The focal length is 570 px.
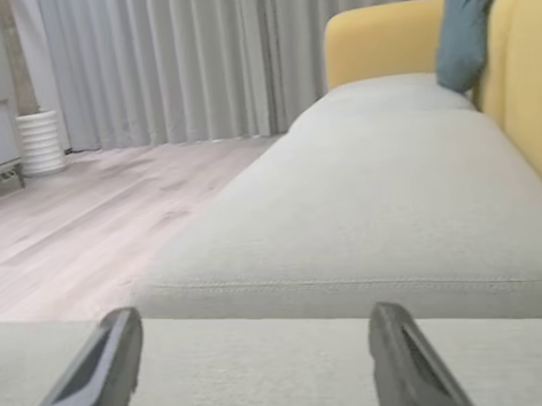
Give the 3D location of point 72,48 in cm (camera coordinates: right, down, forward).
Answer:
(-138.2, -106.6, 405.8)

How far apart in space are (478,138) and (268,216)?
1.938 ft

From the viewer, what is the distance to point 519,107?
4.124 ft

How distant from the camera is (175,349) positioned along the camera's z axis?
16.51 inches

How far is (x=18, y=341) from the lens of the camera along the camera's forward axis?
0.477m

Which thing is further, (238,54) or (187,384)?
(238,54)

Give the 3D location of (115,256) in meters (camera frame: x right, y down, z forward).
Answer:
(-0.509, 0.175, 1.827)

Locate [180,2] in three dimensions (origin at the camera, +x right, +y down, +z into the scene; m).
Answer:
(-0.583, -1.273, 3.810)

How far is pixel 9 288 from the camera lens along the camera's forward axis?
166.2 centimetres

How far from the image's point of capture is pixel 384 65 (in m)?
2.813

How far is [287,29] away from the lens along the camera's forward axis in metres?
3.723

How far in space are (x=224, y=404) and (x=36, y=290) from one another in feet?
4.764

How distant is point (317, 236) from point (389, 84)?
1800mm

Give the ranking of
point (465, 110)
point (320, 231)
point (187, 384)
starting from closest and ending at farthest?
point (187, 384), point (320, 231), point (465, 110)

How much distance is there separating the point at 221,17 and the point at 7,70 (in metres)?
1.397

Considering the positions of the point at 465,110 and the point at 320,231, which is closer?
the point at 320,231

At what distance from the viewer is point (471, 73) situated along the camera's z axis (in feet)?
5.854

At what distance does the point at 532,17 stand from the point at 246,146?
2476 mm

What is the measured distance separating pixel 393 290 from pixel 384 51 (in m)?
2.374

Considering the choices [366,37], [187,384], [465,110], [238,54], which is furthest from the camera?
[238,54]

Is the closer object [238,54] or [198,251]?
[198,251]

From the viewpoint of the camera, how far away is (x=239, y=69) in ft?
12.578

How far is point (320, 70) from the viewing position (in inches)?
147.49
